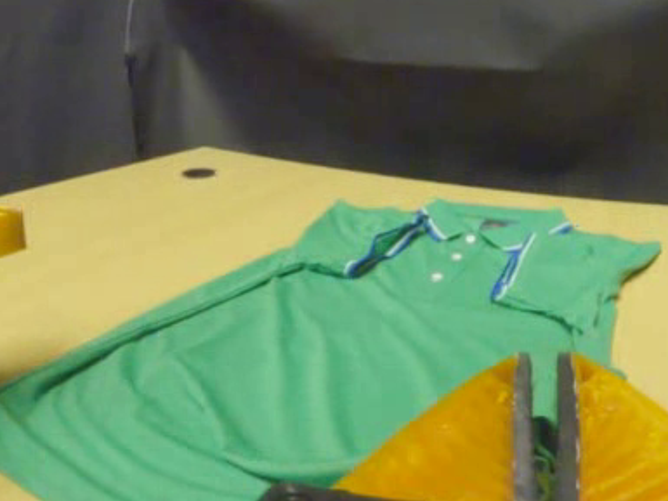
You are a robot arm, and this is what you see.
Operator: In terms of distance to the camera, which is greater: pixel (483, 283) or pixel (389, 406)?
A: pixel (389, 406)
B: pixel (483, 283)
Robot: B
Operator: What's the camera depth reading for pixel (163, 129)?
A: 111 centimeters
B: 73 centimeters
Robot: A
Operator: depth of pixel (351, 323)
A: 94 centimeters
B: 415 centimeters
C: 45 centimeters
D: 198 centimeters
Robot: C
Operator: I'm trying to figure out if pixel (132, 155) or pixel (427, 47) is closer to the camera. Which?
A: pixel (132, 155)
B: pixel (427, 47)
Robot: B
Operator: Compute the depth of pixel (157, 141) in camera coordinates.
A: 67 centimeters
B: 184 centimeters
C: 112 centimeters
D: 305 centimeters
Robot: C
Operator: What's the distance between pixel (483, 283) and pixel (132, 155)?
A: 87 centimeters
B: 203 centimeters
C: 133 centimeters
D: 57 centimeters
Robot: A
Operator: how far is it pixel (157, 141) to pixel (351, 323)
A: 139 centimeters
B: 83 centimeters
Robot: B
